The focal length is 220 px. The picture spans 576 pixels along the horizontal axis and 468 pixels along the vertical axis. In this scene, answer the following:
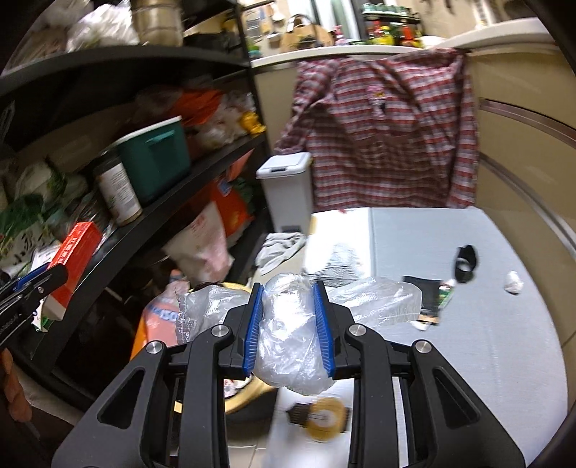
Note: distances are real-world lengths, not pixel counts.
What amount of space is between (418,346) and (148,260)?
22.70 inches

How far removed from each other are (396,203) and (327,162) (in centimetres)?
37.7

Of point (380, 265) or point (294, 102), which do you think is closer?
point (380, 265)

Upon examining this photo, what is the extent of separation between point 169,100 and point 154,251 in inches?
17.81

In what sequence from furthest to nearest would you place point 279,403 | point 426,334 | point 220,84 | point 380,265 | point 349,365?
point 220,84 → point 380,265 → point 426,334 → point 279,403 → point 349,365

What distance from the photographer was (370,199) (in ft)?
3.338

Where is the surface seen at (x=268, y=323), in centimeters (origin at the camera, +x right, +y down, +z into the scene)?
(-0.9, 4.1, 9.9)

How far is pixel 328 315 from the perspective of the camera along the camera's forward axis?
8.8cm

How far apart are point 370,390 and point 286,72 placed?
1.065 meters

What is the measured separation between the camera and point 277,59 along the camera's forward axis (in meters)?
0.751

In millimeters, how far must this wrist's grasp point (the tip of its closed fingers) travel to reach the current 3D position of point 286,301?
22

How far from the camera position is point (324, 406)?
20.0 cm

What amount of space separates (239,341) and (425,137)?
80.1cm

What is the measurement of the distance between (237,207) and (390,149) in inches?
26.52

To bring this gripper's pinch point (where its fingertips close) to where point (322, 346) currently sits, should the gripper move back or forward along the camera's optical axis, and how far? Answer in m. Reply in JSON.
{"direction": "back", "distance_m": 0.052}

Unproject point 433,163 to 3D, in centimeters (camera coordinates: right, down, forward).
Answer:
(49.9, -24.7, 61.0)

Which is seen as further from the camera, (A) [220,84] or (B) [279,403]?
(A) [220,84]

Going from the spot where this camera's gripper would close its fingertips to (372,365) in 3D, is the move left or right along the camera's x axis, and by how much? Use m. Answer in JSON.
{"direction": "right", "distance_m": 0.025}

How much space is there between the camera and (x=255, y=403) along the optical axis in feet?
0.818

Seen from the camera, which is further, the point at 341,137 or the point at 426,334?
the point at 341,137

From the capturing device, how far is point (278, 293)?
112mm

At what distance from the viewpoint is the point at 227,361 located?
6.4cm

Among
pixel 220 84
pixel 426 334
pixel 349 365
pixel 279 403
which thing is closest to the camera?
pixel 349 365

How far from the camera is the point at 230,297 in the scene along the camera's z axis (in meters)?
0.125

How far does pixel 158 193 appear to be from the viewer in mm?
439

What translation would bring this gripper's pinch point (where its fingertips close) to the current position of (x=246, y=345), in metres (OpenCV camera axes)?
(-0.016, 0.003, -0.057)

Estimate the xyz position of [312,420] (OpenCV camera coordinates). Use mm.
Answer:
(28, 211, 187)
